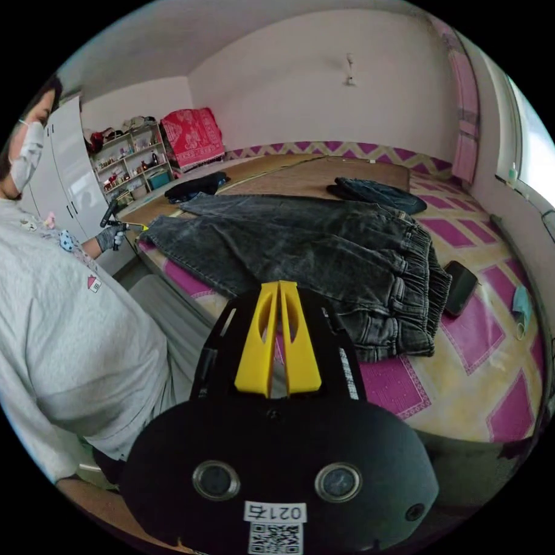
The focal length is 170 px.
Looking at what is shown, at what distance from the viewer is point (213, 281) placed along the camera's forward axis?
41.9cm

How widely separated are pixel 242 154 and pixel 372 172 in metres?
2.64

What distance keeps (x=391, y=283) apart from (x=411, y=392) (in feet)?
0.66

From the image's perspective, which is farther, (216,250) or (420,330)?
(216,250)

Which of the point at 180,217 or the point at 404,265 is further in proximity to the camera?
the point at 180,217

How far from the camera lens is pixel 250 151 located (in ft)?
8.75

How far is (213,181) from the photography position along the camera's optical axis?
1.02 meters

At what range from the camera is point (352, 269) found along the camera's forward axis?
0.34m

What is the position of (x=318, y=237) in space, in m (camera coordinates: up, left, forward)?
(0.102, -0.104, 0.431)

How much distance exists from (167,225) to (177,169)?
2.83 metres

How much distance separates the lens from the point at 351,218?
523mm

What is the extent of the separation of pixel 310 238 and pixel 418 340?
13.21 inches

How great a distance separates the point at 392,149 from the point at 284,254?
2263mm

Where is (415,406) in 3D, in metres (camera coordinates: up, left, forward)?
(-0.204, -0.219, 0.171)

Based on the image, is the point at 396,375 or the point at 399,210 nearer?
the point at 396,375

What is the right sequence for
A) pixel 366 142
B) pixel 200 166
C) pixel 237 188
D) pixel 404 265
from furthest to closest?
pixel 200 166, pixel 366 142, pixel 237 188, pixel 404 265

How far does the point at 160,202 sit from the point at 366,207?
1.63 m

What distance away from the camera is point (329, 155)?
1982mm

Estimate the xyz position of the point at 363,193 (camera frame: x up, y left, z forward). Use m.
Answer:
(0.357, -0.359, 0.623)

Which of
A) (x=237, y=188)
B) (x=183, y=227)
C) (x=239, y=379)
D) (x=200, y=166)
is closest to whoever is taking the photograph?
(x=239, y=379)

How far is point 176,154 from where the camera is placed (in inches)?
91.91

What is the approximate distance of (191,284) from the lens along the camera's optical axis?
45.5 cm

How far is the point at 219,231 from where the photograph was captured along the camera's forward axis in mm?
571
